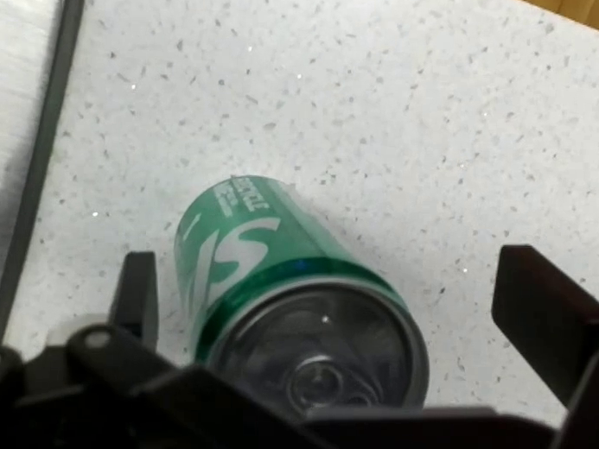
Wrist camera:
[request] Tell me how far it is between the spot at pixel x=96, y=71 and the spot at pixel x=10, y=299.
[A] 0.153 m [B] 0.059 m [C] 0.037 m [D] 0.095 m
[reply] [D]
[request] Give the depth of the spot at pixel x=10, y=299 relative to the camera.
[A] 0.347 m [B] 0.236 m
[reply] [B]
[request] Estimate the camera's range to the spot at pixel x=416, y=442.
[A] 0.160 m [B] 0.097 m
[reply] [B]
